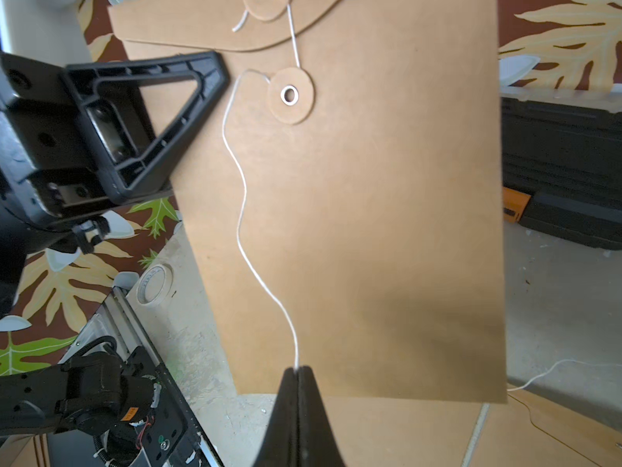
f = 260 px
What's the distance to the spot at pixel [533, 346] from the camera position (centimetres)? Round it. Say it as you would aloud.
Thirty-one centimetres
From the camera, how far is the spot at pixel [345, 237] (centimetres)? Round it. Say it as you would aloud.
Fourteen centimetres
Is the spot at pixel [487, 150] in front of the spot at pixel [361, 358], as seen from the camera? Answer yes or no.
Yes
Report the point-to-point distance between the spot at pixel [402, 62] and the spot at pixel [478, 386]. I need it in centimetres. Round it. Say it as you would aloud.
Sixteen centimetres
